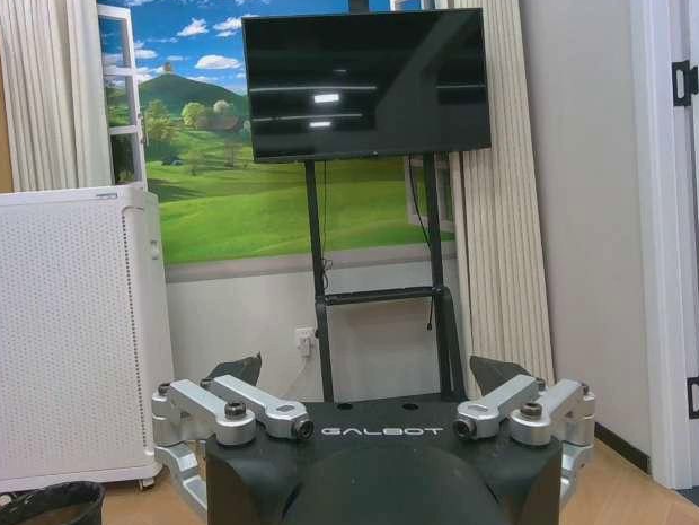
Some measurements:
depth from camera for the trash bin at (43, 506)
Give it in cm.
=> That's 104.5 centimeters.
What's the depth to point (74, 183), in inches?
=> Its depth is about 69.1 inches.
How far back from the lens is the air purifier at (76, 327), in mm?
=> 1439 millimeters or so.
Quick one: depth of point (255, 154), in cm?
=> Estimated at 168.7 centimeters.
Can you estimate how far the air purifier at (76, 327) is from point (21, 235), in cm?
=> They're about 34.8 centimeters apart.
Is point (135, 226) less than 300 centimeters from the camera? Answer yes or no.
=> yes
